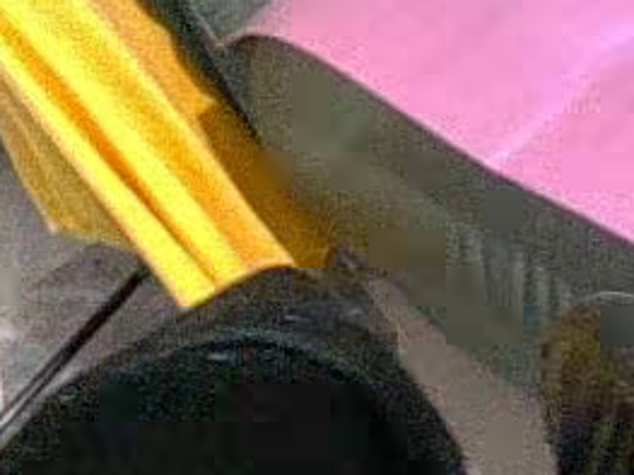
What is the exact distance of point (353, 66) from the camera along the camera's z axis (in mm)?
603

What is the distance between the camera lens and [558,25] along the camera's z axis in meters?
0.582

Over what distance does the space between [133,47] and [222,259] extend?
0.157 meters

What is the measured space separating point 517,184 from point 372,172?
5.18 inches

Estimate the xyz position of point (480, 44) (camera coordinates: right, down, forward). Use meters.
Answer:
(0.099, -0.115, 0.588)

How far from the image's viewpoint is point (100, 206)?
0.636 metres

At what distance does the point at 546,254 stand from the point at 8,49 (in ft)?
1.066

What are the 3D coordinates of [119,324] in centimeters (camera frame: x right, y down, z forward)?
(-23.3, 10.5, 116.4)

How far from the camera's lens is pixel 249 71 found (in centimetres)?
68.0

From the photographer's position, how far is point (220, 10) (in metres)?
0.703

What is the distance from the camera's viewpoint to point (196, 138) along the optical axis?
0.688 meters

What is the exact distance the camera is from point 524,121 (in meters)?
0.540

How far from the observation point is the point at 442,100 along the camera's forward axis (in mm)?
567

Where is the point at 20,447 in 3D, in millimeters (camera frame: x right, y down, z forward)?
(-26, 19, 86)

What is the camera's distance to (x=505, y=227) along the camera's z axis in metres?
0.556
